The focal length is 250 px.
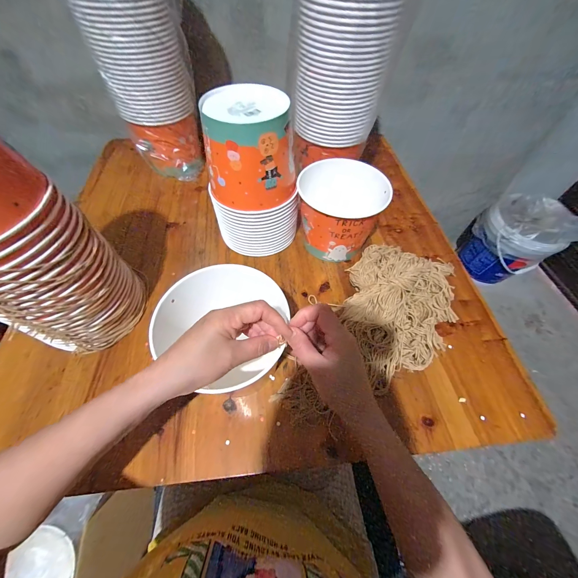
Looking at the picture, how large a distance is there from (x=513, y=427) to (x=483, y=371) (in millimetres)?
79

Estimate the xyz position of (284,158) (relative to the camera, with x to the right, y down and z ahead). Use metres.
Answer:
(-0.008, -0.204, 0.392)

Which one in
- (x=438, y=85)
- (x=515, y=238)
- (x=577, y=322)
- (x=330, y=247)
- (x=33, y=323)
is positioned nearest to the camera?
(x=33, y=323)

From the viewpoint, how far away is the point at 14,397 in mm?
378

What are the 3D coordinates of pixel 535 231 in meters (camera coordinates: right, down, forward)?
(0.970, -0.225, 0.989)

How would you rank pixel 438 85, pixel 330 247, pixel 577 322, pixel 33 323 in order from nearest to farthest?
pixel 33 323
pixel 330 247
pixel 438 85
pixel 577 322

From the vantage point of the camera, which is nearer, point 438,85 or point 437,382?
point 437,382

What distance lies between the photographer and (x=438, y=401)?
15.00 inches

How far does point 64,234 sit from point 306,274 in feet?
1.20

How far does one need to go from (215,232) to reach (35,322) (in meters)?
0.34

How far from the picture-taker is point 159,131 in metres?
0.57

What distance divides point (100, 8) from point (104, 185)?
0.35 metres

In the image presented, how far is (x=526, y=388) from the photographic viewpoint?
0.39 m

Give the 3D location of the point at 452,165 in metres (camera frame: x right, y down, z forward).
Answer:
(0.659, -0.501, 1.015)

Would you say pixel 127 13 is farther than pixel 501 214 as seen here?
No

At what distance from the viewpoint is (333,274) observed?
50.7cm

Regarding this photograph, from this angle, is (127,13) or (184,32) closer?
(127,13)

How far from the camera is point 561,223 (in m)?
0.99

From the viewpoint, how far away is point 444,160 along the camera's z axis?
0.99 metres

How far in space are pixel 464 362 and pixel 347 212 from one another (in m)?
0.31

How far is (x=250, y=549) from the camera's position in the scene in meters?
0.25

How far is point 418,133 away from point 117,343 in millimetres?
1088

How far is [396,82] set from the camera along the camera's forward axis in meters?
0.80
